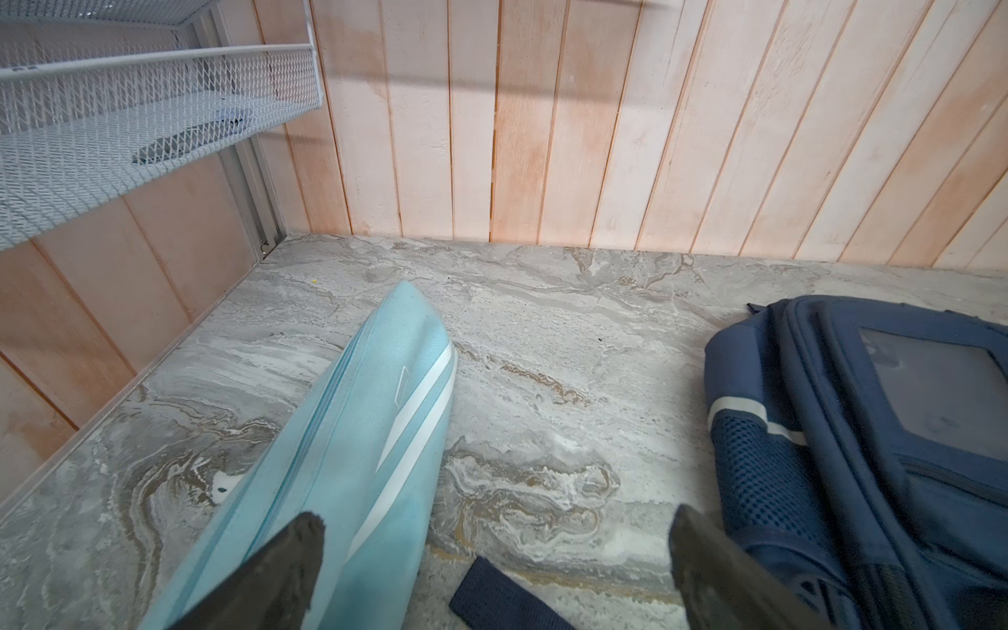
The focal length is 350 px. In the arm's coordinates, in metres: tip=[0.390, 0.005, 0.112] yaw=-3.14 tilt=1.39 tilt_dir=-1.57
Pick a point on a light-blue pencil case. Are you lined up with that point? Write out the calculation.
Light-blue pencil case: at (355, 463)
Where the gripper would land if lowered straight down: below the picture
Gap right in the picture ≈ -0.058 m
Gap up in the picture ≈ 0.044 m
Picture right, in the arm's axes = (cos(yaw), sin(yaw)) = (cos(-3.14), sin(-3.14)) = (-1.000, -0.002)
Picture up, in the arm's axes = (-sin(yaw), cos(yaw)) = (0.002, -1.000)
Move = gap right * picture right + gap up * picture up = -0.058 * (-1.000, -0.002) + 0.044 * (0.002, -1.000) = (0.058, -0.044) m
New position = tip + move = (0.390, 0.005) + (0.058, -0.044) = (0.448, -0.039) m
Distance to move = sqrt(0.058^2 + (-0.044)^2) = 0.073 m
Lined up (within 0.02 m)? 0.073 >= 0.02, so no
